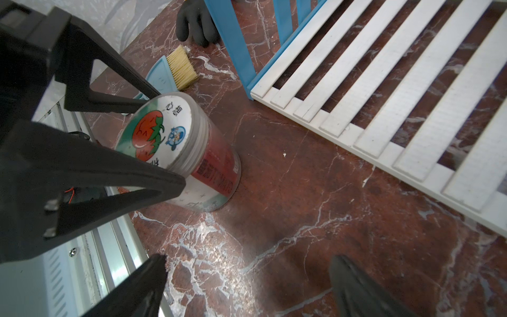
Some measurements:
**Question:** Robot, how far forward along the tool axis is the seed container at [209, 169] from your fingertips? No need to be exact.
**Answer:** About 6 cm.

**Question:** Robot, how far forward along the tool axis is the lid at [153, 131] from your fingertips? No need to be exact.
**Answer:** About 7 cm.

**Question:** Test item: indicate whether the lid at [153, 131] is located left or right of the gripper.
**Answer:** For the lid at [153, 131], it's left.

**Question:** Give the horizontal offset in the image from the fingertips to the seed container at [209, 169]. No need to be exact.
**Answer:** Approximately 3 cm left.

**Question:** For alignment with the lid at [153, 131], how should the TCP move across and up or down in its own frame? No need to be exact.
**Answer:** Move the gripper 8 cm left and 4 cm up.

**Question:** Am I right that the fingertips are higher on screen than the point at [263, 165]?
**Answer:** No.

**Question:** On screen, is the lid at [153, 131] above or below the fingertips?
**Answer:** In the image, the lid at [153, 131] is above the fingertips.

